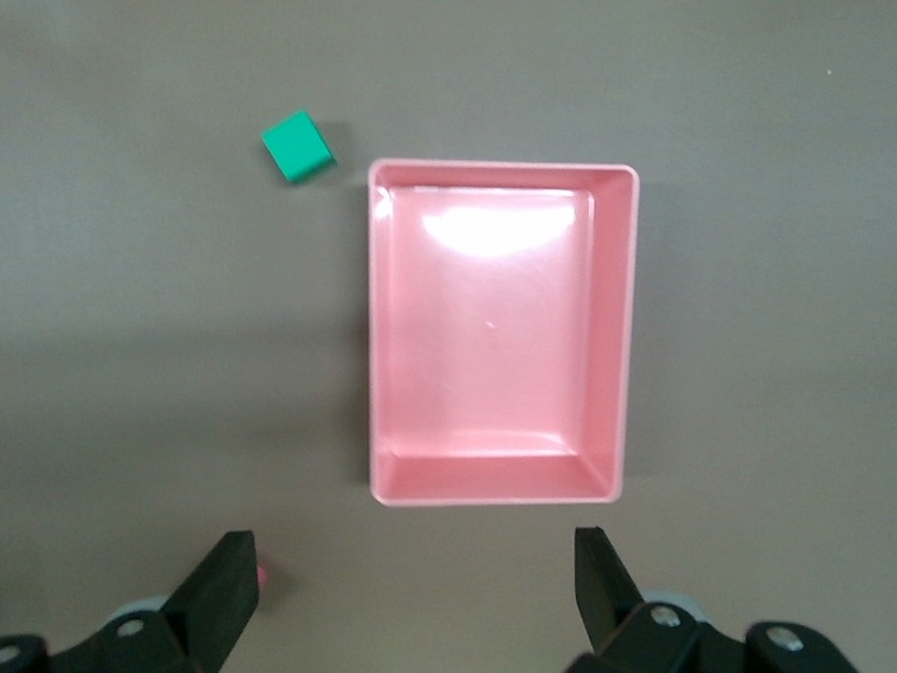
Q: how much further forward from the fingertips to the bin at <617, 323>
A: Roughly 38 cm
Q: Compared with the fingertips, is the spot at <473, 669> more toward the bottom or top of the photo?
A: Bottom
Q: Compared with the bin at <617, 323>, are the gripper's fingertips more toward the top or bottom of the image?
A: Bottom
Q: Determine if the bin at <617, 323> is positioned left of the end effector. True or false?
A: False
